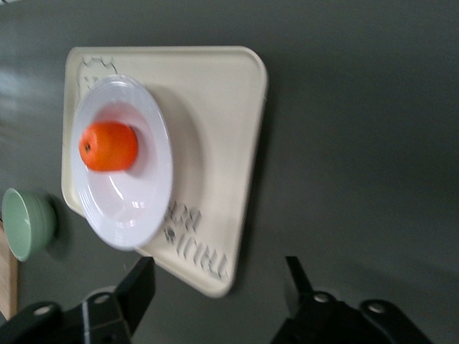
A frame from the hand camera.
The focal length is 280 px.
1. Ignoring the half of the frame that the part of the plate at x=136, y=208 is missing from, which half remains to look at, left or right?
Left
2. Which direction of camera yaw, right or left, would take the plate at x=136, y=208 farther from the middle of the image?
Right
